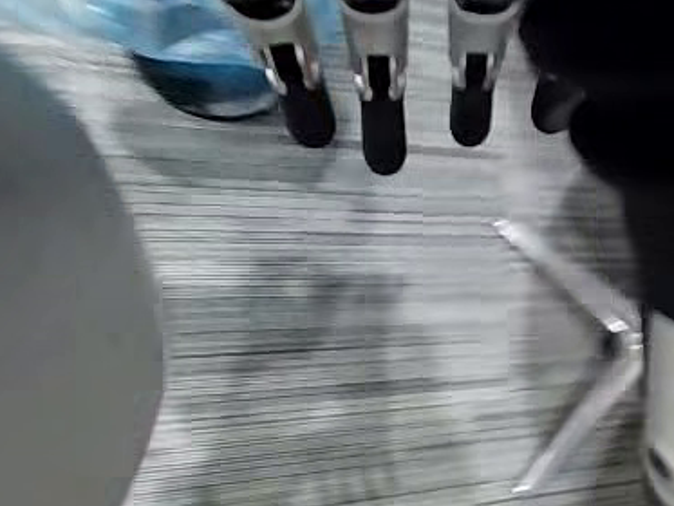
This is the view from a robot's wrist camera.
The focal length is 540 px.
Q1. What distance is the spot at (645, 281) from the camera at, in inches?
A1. 2.3 in

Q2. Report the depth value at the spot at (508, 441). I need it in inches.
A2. 23.5 in

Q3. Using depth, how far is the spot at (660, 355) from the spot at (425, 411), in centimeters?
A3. 55.6 cm

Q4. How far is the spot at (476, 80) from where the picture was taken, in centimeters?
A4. 15.4 cm

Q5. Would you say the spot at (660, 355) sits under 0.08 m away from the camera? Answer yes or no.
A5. yes

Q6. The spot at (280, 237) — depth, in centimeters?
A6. 58.7 cm

